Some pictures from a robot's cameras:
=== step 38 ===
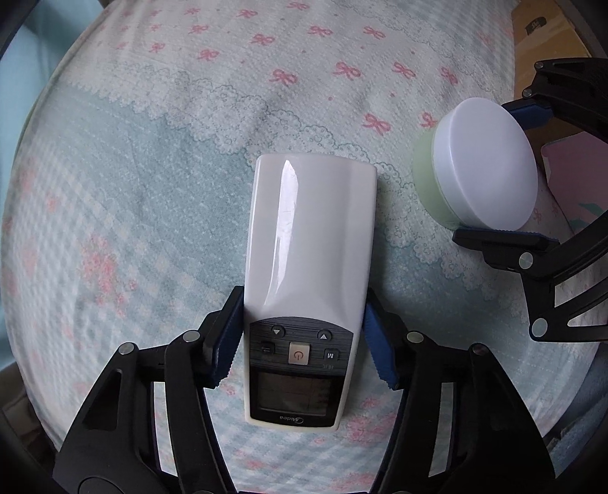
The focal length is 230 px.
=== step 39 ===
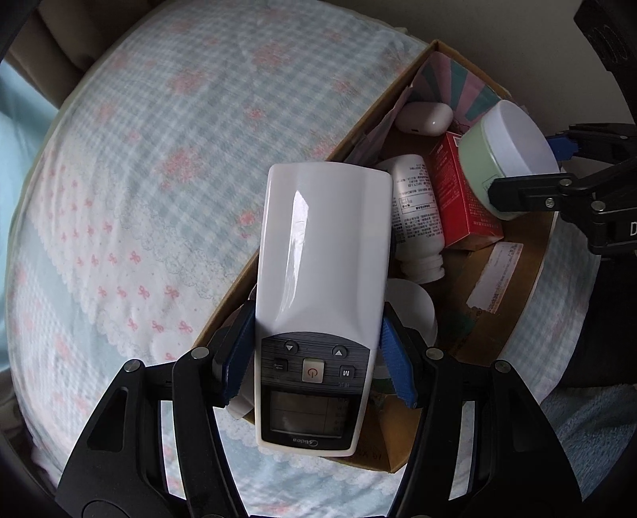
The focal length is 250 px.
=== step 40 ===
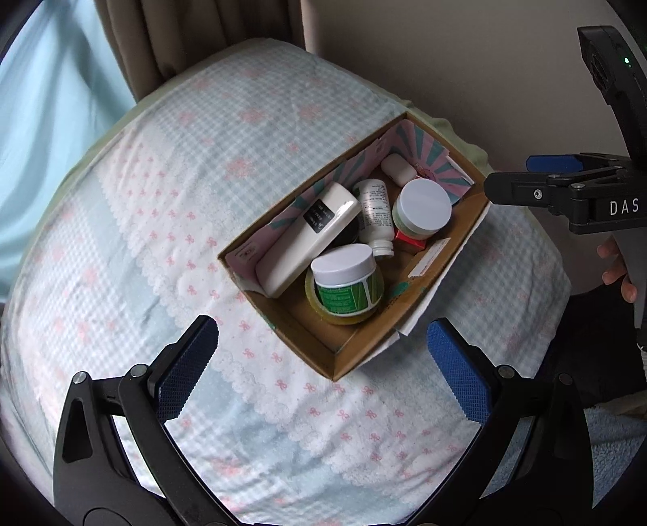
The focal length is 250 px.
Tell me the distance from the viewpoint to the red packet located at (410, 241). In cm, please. ~31.7 cm.
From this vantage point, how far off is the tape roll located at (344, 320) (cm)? ~28.1 cm.
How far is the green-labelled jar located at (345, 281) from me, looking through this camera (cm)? ~24.2 cm.
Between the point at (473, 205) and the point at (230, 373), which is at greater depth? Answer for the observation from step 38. The point at (230, 373).
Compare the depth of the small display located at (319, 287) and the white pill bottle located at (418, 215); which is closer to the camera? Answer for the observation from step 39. The small display.
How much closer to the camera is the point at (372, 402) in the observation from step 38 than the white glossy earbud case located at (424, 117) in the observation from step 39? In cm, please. 7.8 cm.
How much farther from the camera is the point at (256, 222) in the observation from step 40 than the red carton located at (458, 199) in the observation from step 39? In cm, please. 7.2 cm.
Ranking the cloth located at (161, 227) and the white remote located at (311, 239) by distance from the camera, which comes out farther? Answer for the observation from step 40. The cloth.
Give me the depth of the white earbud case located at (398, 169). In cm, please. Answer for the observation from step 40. ~36.7 cm.
